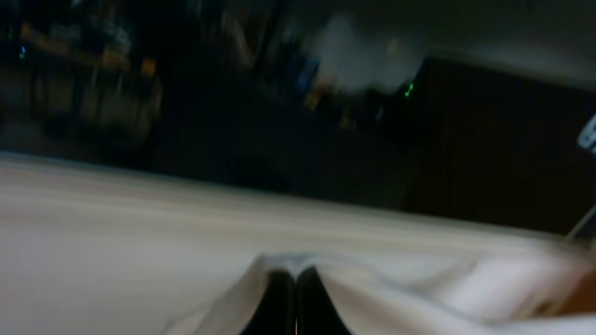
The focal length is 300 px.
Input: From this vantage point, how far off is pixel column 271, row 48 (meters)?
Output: Maybe 0.545 m.
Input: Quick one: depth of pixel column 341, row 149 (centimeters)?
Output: 59.1 cm.
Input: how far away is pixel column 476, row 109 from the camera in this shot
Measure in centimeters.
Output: About 57.6 cm from the camera.
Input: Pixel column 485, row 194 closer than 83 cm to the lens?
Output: yes
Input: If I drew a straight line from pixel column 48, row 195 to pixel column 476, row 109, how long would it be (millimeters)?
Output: Approximately 662 mm.
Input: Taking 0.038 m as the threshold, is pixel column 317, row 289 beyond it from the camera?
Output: yes
